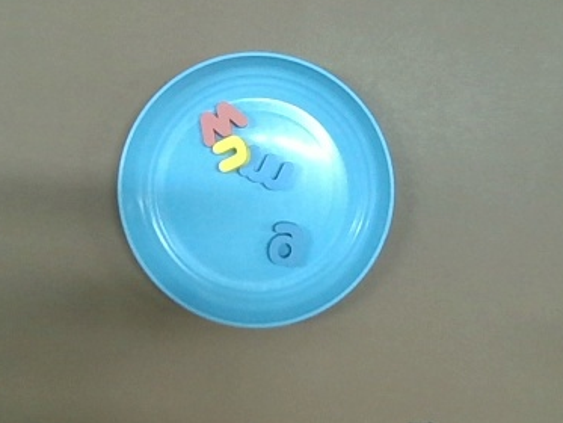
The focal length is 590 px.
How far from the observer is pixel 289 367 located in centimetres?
45.8

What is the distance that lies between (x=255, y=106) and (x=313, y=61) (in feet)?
0.177

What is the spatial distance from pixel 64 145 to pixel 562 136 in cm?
37.4

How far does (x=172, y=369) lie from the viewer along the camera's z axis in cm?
45.8

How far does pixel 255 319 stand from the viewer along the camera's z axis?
434 millimetres

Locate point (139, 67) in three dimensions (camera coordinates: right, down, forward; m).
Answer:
(-0.105, -0.106, 0.431)

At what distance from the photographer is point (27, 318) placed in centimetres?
45.1

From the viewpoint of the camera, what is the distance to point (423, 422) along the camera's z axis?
0.464 m

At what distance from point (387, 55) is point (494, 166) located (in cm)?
11.7

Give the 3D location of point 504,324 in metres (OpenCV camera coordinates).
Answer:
(0.175, 0.088, 0.456)

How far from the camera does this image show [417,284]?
0.452m

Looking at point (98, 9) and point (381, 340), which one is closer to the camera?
point (98, 9)

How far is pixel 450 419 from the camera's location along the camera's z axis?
0.464 metres

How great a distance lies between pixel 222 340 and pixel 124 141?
170 mm

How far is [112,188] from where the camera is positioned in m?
0.441

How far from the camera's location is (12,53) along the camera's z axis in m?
0.429

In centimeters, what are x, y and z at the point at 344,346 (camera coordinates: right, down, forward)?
(4.9, 10.6, 45.7)

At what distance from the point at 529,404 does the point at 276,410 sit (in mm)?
201

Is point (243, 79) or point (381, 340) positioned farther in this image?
point (381, 340)

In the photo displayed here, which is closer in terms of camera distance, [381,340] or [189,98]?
[189,98]

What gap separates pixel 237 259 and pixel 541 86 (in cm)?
26.0
